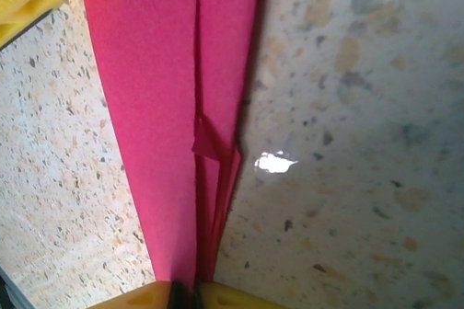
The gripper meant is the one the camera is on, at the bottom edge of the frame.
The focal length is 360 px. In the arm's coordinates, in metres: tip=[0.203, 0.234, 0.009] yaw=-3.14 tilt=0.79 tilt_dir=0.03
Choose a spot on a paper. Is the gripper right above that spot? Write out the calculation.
Paper: at (170, 5)
Where the gripper would land: (184, 299)
Offset right in the image ≈ -0.004 m
Offset up in the image ≈ 0.069 m
Image right, in the arm's axes = (cos(yaw), sin(yaw)) = (cos(-3.14), sin(-3.14)) = (-1.000, -0.002)
Image up, in the arm's axes = (-sin(yaw), cos(yaw)) = (0.002, -1.000)
Move = offset right · image right + offset up · image up = -0.004 · (-1.000, -0.002) + 0.069 · (0.002, -1.000) = (0.004, -0.069) m
Target = tip + move = (0.203, 0.234) + (0.004, -0.069) = (0.207, 0.165) m
Distance to move = √(0.004² + (-0.069)²) = 0.069 m
Lined up (within 0.02 m)? 0.069 ≥ 0.02, so no
